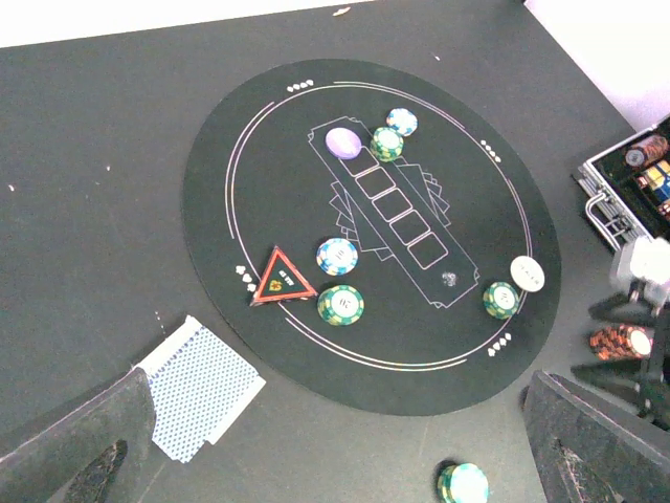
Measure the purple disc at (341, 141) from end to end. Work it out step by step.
Actual span ≈ 4.6 cm
Edges: (327, 135), (360, 151)
Span in the image = √((360 − 327)² + (151 − 135)²) = 37 px
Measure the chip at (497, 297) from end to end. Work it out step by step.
Actual span ≈ 4.2 cm
Edges: (488, 288), (514, 314)
Span in the image = √((514 − 488)² + (314 − 288)²) = 37 px
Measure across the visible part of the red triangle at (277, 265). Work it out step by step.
Actual span ≈ 5.8 cm
Edges: (275, 246), (283, 300)
Span in the image = √((283 − 275)² + (300 − 246)²) = 55 px
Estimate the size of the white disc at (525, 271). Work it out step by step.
Actual span ≈ 4.8 cm
Edges: (513, 260), (541, 287)
Span in the image = √((541 − 513)² + (287 − 260)²) = 39 px
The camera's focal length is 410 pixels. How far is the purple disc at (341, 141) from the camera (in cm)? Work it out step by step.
Distance from the camera = focal length × actual span / span in the image = 410 × 4.6 / 37 = 51.0 cm
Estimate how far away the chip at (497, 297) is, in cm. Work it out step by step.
Distance from the camera = focal length × actual span / span in the image = 410 × 4.2 / 37 = 46.5 cm
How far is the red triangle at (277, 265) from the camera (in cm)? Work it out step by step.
Distance from the camera = focal length × actual span / span in the image = 410 × 5.8 / 55 = 43.2 cm
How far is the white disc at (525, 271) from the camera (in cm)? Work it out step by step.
Distance from the camera = focal length × actual span / span in the image = 410 × 4.8 / 39 = 50.5 cm
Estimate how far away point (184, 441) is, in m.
0.317
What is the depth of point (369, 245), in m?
0.473
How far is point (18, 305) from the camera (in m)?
0.350
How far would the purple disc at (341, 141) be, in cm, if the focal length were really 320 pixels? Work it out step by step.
Distance from the camera = focal length × actual span / span in the image = 320 × 4.6 / 37 = 39.8 cm
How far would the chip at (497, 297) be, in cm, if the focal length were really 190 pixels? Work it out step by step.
Distance from the camera = focal length × actual span / span in the image = 190 × 4.2 / 37 = 21.6 cm
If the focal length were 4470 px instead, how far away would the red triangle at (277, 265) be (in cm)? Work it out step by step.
Distance from the camera = focal length × actual span / span in the image = 4470 × 5.8 / 55 = 471.4 cm
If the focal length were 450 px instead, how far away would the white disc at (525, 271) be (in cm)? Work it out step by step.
Distance from the camera = focal length × actual span / span in the image = 450 × 4.8 / 39 = 55.4 cm
